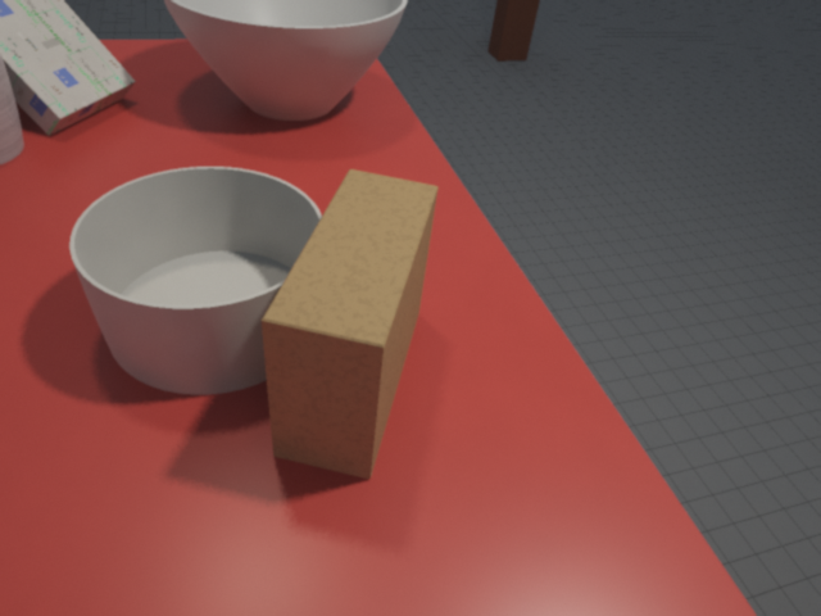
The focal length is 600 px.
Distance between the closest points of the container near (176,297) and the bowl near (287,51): 0.142 m
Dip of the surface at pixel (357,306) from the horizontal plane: 0 degrees
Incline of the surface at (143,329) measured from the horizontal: 88 degrees
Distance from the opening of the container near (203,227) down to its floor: 0.059 m
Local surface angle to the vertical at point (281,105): 38 degrees
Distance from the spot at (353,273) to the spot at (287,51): 0.279 m
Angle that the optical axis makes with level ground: 42 degrees
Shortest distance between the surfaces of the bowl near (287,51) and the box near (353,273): 0.185 m
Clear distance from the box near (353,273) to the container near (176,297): 0.004 m
